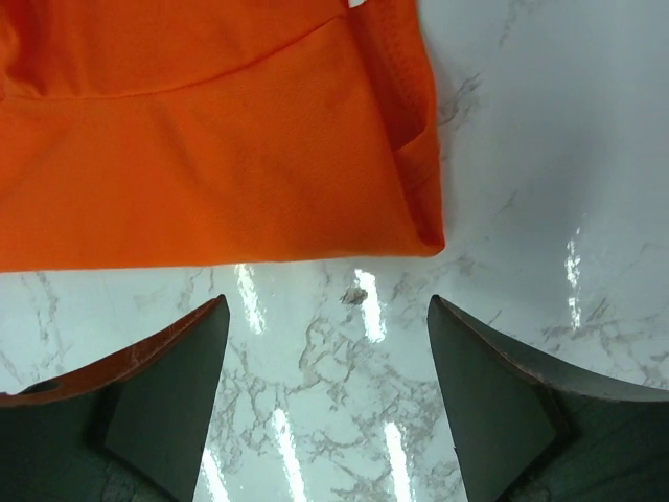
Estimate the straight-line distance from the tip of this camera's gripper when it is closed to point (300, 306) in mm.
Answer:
47

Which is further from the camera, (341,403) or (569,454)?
(341,403)

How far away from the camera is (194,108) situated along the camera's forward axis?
0.170 metres

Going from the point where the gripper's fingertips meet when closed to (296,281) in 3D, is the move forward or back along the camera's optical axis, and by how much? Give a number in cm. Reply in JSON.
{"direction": "forward", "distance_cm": 4.2}

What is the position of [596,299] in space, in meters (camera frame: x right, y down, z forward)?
(0.094, 0.017, 0.144)

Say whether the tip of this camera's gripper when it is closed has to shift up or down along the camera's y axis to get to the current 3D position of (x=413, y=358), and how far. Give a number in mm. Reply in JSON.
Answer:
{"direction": "down", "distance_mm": 26}

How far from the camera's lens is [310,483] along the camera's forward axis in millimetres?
227

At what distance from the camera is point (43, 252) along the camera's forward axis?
239 millimetres

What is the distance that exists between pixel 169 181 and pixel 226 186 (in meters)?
0.032

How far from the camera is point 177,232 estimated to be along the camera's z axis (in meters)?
0.196

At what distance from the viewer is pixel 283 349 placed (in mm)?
206

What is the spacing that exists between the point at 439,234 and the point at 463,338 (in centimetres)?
5.0

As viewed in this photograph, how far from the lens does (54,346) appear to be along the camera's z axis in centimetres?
28.7

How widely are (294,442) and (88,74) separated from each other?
0.693 ft

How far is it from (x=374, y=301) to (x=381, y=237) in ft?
0.119

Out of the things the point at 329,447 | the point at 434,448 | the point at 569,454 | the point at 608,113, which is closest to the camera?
the point at 569,454

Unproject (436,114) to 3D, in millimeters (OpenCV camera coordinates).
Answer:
(36, -47, 140)

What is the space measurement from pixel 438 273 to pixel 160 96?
140 millimetres

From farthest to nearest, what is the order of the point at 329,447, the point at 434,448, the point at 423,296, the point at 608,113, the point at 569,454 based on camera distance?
the point at 329,447 → the point at 434,448 → the point at 423,296 → the point at 608,113 → the point at 569,454

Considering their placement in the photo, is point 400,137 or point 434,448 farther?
point 434,448

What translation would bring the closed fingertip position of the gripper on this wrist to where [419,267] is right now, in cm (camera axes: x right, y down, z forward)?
(3.7, -1.5, 1.7)

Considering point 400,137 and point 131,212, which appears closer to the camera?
point 400,137

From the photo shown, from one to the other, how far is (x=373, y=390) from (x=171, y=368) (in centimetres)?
11.8

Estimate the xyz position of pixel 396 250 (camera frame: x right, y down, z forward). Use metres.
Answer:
(0.024, -0.001, 0.153)

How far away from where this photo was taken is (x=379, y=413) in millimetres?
195

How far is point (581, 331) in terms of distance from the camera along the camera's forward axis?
0.487 ft

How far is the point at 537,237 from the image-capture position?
0.476 feet
